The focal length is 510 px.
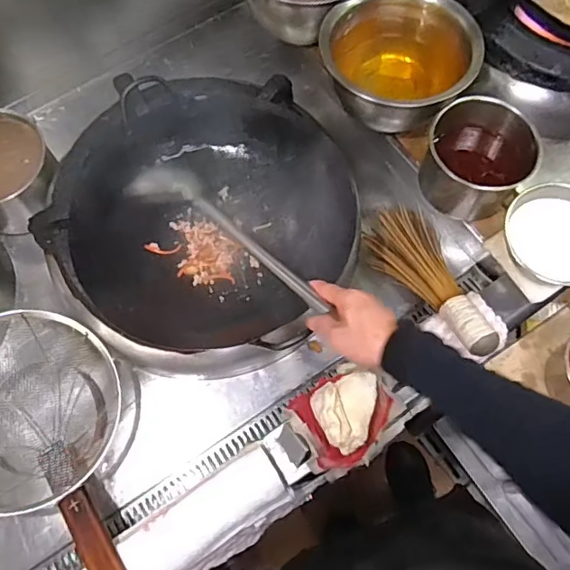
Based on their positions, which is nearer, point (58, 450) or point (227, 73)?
point (58, 450)

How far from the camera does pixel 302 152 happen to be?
0.838 meters

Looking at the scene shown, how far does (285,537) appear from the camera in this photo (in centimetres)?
127.4

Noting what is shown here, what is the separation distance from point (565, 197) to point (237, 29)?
743mm

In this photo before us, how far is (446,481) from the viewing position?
140.3 centimetres

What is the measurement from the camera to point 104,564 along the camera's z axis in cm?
67.8

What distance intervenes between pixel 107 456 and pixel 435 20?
897 millimetres

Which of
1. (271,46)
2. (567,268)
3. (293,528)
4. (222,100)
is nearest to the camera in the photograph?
(567,268)

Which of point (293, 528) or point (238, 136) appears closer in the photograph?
point (238, 136)

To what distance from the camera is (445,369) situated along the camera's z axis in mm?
531

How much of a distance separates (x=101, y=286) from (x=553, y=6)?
93.9cm

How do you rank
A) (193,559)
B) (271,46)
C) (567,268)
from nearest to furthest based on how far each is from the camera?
(193,559) < (567,268) < (271,46)

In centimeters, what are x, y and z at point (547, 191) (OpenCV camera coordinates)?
(41.5, -14.7, 80.9)

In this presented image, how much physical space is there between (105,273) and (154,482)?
0.342 m

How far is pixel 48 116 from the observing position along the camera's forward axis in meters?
1.045

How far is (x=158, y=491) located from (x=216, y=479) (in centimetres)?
14.0

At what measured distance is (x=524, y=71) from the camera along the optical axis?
93.9cm

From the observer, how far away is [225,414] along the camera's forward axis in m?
0.854

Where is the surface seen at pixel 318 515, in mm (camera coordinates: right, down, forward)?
(100, 678, 1507)

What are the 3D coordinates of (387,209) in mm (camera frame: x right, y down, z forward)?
(178, -131, 892)

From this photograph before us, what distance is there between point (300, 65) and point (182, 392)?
688mm

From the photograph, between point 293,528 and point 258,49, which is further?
point 293,528

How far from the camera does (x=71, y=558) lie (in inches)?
30.37
